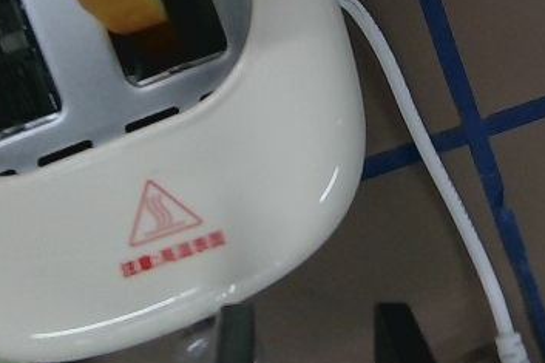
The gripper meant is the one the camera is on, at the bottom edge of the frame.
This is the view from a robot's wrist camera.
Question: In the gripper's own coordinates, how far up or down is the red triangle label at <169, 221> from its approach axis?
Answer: 21 millimetres up

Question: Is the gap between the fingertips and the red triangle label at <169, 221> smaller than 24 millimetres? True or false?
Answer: false

